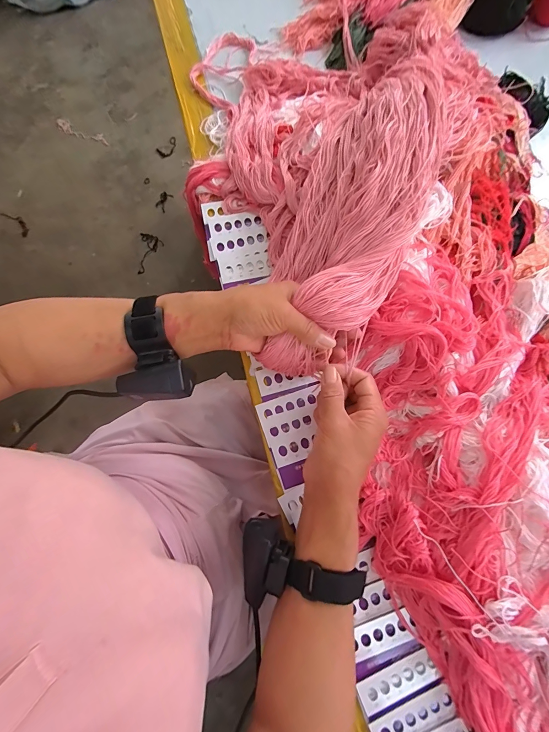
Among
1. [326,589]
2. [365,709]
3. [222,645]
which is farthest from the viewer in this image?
[222,645]

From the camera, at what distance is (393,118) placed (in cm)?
31.3

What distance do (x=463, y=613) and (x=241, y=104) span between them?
25.78 inches

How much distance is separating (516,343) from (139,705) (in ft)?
1.361

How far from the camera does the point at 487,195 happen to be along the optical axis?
36.4 centimetres

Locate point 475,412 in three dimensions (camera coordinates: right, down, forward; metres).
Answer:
(0.206, 0.047, 0.317)

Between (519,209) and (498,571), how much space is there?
1.317 feet

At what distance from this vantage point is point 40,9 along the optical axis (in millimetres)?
1401

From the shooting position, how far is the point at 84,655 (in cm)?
16.5

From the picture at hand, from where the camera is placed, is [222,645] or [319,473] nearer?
[319,473]

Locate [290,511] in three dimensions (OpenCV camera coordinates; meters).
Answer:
(0.017, 0.159, 0.338)

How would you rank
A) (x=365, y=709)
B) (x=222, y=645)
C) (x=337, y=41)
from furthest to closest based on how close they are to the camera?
(x=337, y=41) > (x=222, y=645) > (x=365, y=709)

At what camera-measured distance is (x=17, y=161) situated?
1356 millimetres

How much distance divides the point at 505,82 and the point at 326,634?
26.53 inches

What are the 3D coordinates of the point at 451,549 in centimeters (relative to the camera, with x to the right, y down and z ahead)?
(16.5, 17.2, 29.0)

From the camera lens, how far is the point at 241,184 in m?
0.408

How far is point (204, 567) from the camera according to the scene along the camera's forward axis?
33.1 cm

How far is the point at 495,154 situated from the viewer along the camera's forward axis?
0.364 metres

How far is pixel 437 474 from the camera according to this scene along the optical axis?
1.004 feet

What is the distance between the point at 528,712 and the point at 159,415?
1.649 ft

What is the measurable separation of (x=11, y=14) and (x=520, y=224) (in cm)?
235.5

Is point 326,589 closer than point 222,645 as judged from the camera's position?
Yes

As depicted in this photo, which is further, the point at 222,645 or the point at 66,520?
the point at 222,645
